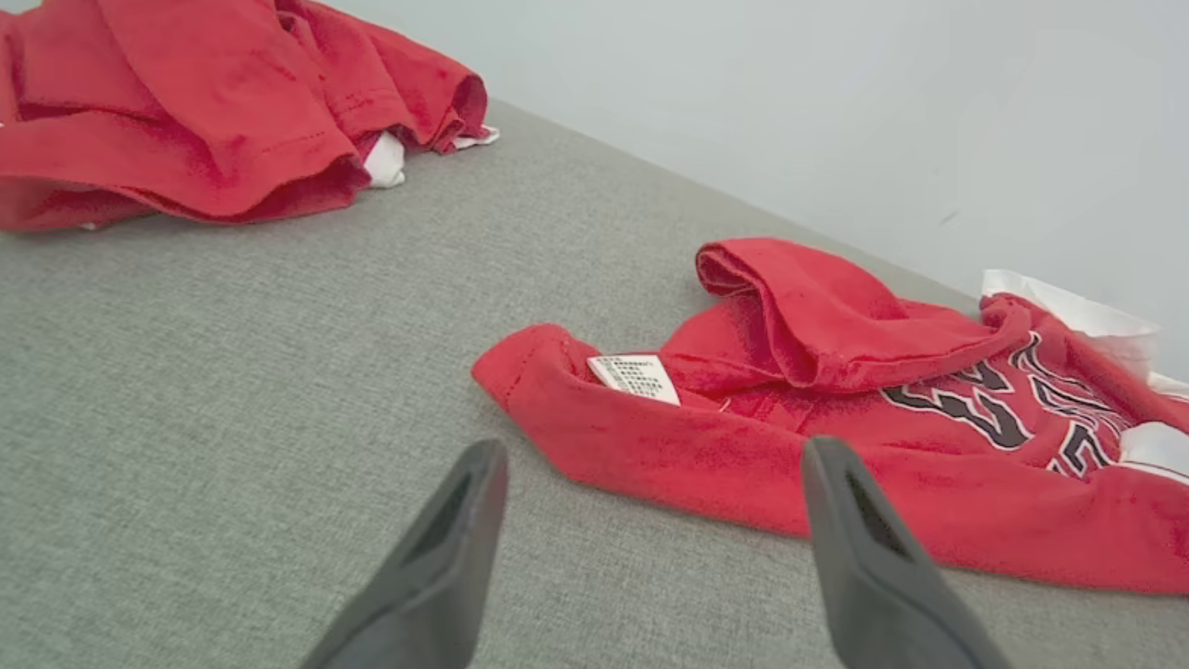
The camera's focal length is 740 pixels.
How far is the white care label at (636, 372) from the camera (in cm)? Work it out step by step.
Physical size ≈ 2.7 cm
Endpoints: (589, 360), (671, 382)
Apparent size = sqrt((671 - 589)^2 + (382 - 360)^2) = 85 px
Distance from the camera = focal length * physical size / apparent size = 740 * 2.7 / 85 = 23.5 cm
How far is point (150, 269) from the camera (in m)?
0.23
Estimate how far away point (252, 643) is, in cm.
17.0
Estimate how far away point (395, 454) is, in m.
0.21
